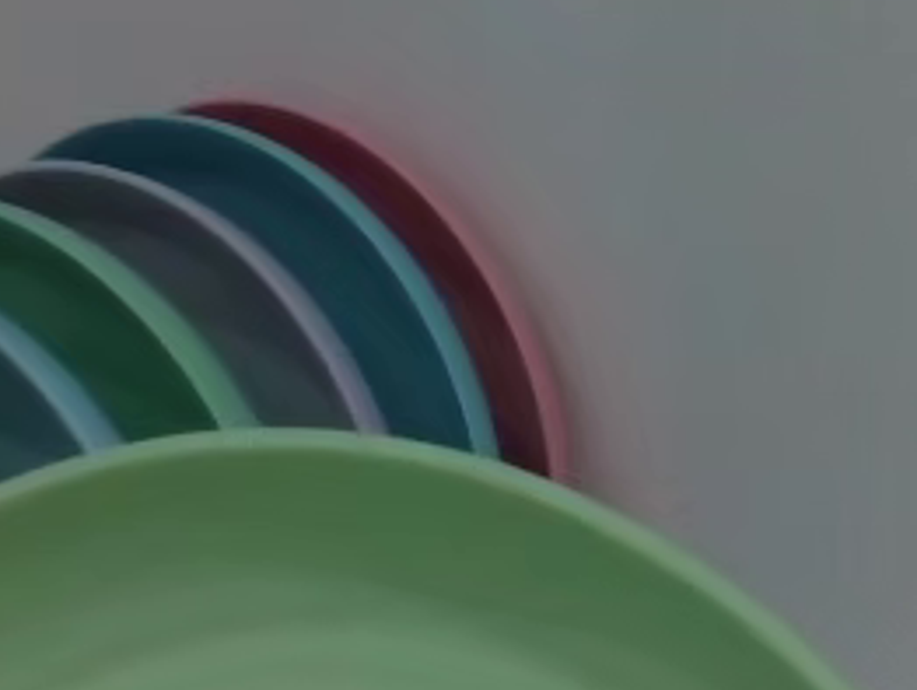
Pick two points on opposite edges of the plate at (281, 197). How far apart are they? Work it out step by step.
Real size ≈ 12.0 cm
Edges: (131, 119), (484, 401)
Size in the image = √((484 - 131)² + (401 - 119)²) = 452 px
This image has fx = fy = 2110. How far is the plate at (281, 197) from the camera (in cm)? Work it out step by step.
Depth = focal length · real size / size in the image = 2110 · 12.0 / 452 = 56.0 cm
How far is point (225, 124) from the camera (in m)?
0.587
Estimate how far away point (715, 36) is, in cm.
50.4
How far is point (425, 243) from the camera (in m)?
0.563
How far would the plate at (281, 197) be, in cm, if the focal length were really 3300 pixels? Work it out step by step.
Depth = focal length · real size / size in the image = 3300 · 12.0 / 452 = 87.6 cm
